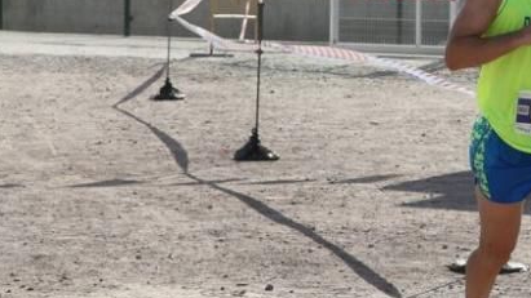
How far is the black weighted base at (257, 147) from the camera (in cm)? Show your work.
Endpoints: (233, 155), (278, 155)
Actual size ≈ 32.1 cm
Size in the image = 278 − 233 = 45 px
Focal length ≈ 1930 px
Distance = focal length × actual size ÷ size in the image = 1930 × 32.1 ÷ 45 = 1376.7 cm
